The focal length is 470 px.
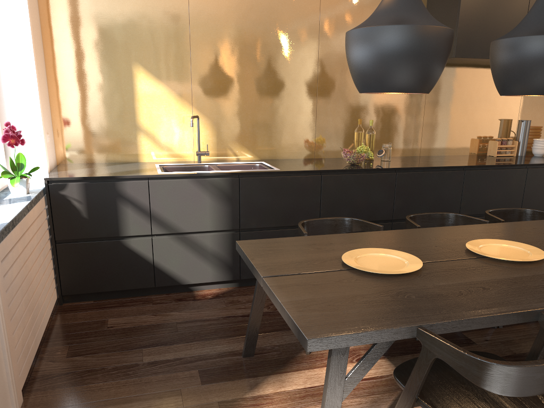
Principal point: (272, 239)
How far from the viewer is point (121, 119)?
3.68 meters

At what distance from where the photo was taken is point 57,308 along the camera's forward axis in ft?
10.5

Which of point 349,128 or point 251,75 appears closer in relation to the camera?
point 251,75

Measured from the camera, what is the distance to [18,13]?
2.92 metres

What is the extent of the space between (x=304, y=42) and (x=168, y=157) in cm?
147

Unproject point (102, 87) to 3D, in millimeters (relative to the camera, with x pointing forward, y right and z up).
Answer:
(3585, -1295, 1159)

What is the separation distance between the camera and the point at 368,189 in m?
3.66

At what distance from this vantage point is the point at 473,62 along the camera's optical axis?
4377 mm

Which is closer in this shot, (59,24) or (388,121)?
(59,24)

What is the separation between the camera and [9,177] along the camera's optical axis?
2833 millimetres

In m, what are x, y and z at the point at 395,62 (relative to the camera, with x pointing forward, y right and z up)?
(1.70, 0.45, 0.64)

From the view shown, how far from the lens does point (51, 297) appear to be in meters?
3.07

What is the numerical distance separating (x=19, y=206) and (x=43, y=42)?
5.09ft

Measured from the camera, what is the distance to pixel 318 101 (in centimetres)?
407

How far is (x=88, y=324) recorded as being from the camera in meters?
2.99

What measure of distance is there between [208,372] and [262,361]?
30cm

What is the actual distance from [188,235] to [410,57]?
212 centimetres

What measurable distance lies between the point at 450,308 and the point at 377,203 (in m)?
2.13

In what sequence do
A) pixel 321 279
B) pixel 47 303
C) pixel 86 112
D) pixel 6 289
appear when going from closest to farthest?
1. pixel 321 279
2. pixel 6 289
3. pixel 47 303
4. pixel 86 112

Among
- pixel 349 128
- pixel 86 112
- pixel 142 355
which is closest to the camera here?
pixel 142 355

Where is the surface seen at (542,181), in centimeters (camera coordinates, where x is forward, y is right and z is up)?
(409, 235, 50)

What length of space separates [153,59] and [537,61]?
2.73 meters

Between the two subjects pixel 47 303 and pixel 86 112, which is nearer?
pixel 47 303
